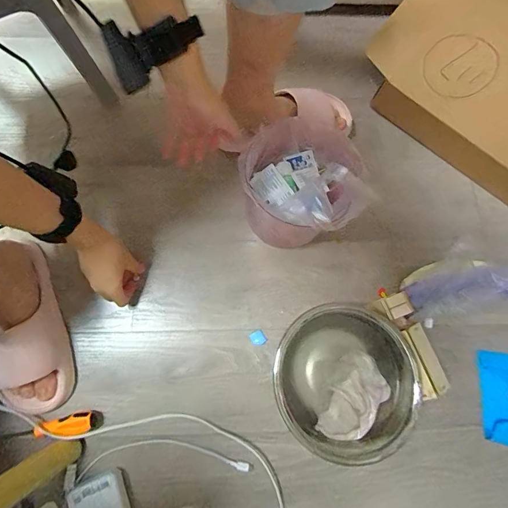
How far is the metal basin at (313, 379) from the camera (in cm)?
52.1
